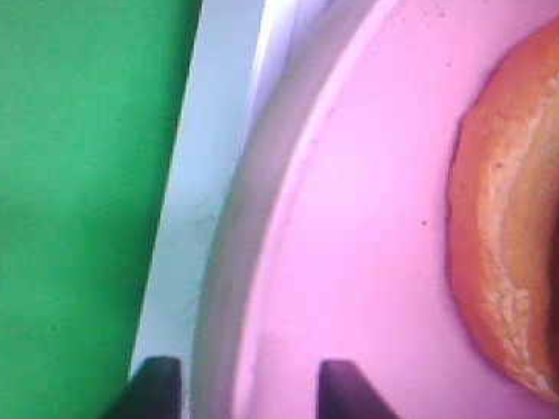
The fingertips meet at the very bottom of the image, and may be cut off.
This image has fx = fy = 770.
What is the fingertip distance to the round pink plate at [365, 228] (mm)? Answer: approx 73 millimeters
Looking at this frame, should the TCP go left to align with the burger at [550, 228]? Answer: nope
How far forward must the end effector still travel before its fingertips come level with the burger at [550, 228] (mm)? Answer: That'd be 68 millimeters.
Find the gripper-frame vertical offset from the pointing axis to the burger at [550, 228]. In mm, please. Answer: You need 4 millimeters up.
